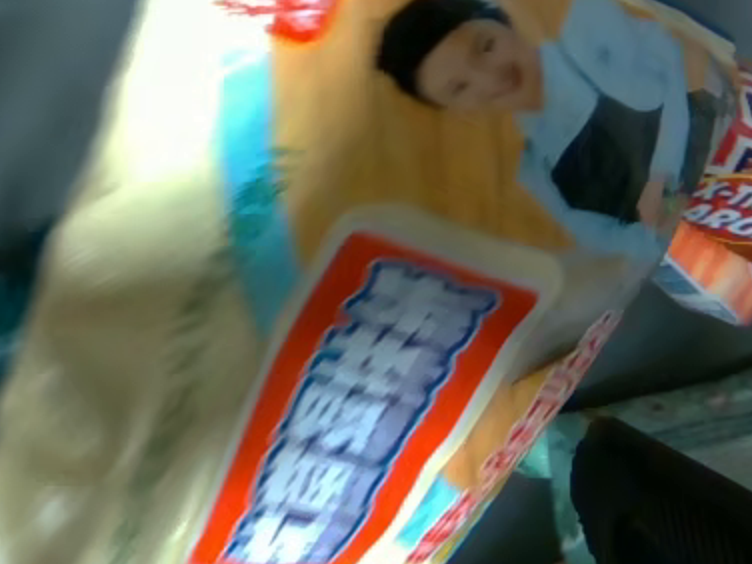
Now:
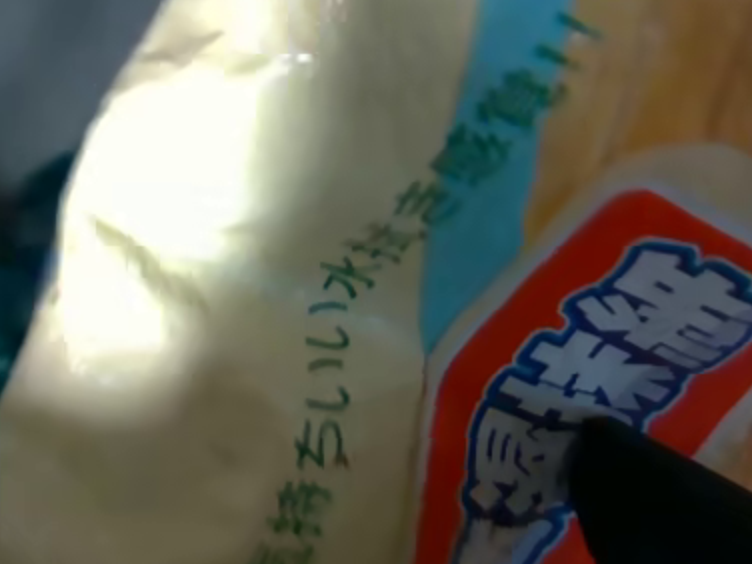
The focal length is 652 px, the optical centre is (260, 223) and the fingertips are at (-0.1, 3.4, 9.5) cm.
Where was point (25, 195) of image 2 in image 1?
[38, 231]
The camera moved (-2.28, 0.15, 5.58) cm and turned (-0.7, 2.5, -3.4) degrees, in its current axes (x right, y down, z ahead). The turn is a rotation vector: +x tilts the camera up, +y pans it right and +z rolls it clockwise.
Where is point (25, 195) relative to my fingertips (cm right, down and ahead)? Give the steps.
In image 1: (38, 231)
Lens distortion: small, but the parallax is too slight for a reliable depth
Depth ≈ 13.4 cm
Right of the camera = (x - centre x) * depth / focal length = (25 - 260) * 13.4 / 652 = -4.8 cm
Down from the camera = (y - centre y) * depth / focal length = (195 - 223) * 13.4 / 652 = -0.6 cm
Offset = (right, down, depth) - fingertips = (-4.8, -0.6, 13.4) - (-0.1, 3.4, 9.5) = (-4.7, -4.0, 3.9) cm
Between the fingers? no
